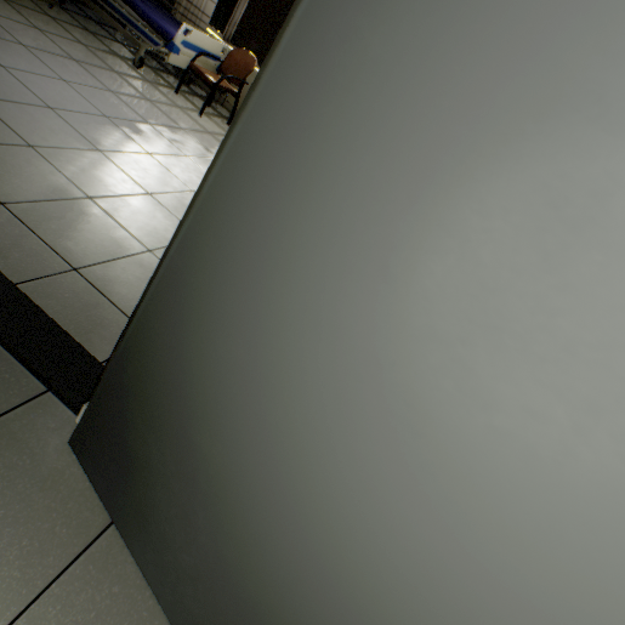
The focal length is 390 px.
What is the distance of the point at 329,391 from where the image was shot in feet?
2.45

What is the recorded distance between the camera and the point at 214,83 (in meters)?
4.70

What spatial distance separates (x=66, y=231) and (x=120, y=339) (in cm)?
120

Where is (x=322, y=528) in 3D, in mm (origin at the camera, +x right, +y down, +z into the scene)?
(21, 437, 804)

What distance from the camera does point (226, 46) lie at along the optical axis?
16.8 feet

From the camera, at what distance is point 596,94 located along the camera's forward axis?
467 millimetres

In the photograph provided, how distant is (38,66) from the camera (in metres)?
3.26

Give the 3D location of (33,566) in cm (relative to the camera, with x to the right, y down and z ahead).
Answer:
(-75, 68, 110)

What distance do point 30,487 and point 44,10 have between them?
5482mm

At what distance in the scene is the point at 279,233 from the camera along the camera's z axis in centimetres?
76

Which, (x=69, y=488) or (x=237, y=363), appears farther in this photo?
(x=69, y=488)

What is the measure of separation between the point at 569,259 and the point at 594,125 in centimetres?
17

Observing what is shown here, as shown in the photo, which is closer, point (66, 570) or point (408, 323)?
point (408, 323)

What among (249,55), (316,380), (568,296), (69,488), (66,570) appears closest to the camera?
(568,296)

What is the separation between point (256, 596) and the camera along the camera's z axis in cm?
94

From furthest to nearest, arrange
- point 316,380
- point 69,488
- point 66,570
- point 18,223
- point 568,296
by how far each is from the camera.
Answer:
point 18,223, point 69,488, point 66,570, point 316,380, point 568,296

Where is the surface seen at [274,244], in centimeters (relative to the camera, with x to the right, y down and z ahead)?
(-7, -14, 77)

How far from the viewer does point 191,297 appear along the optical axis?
916 mm

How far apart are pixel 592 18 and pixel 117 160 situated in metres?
3.13

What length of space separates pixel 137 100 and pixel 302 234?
4303 millimetres

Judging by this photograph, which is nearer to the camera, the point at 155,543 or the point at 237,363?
the point at 237,363

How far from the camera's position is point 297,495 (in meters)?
0.83

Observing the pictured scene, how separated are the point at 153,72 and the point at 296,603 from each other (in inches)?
239
